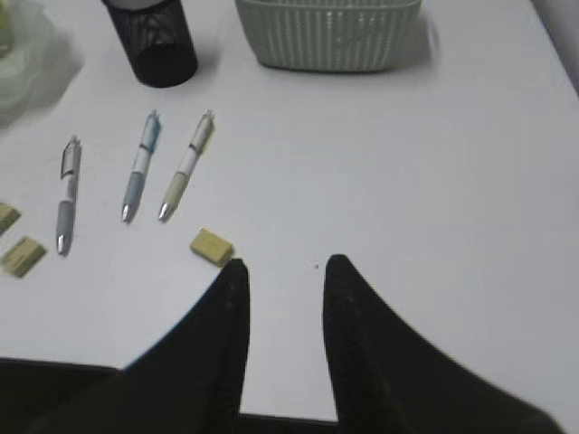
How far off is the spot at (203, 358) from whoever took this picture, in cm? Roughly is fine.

Its depth is about 7 cm.

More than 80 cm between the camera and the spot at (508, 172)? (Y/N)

N.

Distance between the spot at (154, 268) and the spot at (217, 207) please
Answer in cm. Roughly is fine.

Around 8 cm, point to point.

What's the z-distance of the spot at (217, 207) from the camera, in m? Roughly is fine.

About 0.41 m.

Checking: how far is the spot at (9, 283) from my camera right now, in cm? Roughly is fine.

The spot at (9, 283) sits about 38 cm away.

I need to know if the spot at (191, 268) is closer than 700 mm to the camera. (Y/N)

Y.

